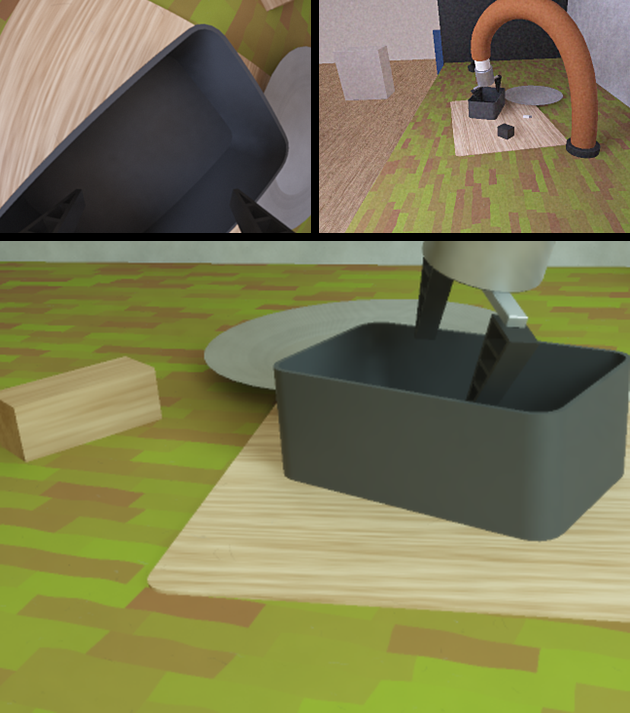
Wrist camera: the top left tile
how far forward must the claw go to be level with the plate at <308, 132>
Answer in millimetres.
112 mm
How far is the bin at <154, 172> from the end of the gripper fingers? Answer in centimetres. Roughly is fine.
5 cm
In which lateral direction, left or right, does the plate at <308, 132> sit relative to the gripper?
right
